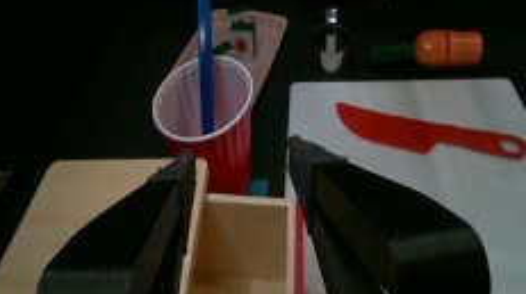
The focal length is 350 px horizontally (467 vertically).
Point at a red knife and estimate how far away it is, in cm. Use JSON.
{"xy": [417, 135], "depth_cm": 37.3}
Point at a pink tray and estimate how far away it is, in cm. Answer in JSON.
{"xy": [269, 28], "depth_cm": 54.7}
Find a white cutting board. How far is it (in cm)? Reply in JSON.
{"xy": [488, 192], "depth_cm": 32.3}
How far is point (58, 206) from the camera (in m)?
0.269
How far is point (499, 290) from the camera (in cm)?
27.2
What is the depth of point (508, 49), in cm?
43.2
